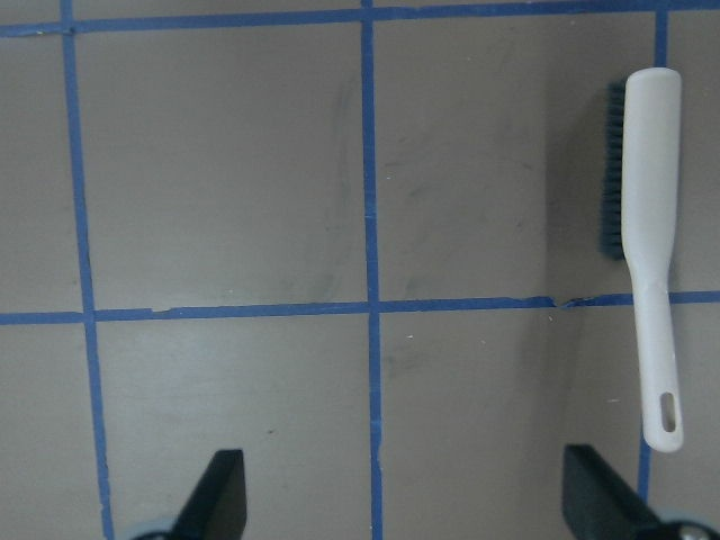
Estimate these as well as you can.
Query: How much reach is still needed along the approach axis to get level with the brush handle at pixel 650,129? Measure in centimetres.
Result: 23cm ahead.
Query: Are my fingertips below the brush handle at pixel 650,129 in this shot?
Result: Yes.
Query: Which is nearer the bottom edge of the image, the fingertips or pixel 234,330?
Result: The fingertips are closer to the bottom edge than pixel 234,330.
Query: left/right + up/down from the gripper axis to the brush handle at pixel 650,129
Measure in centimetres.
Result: It's 20cm right and 14cm up in the gripper's frame.
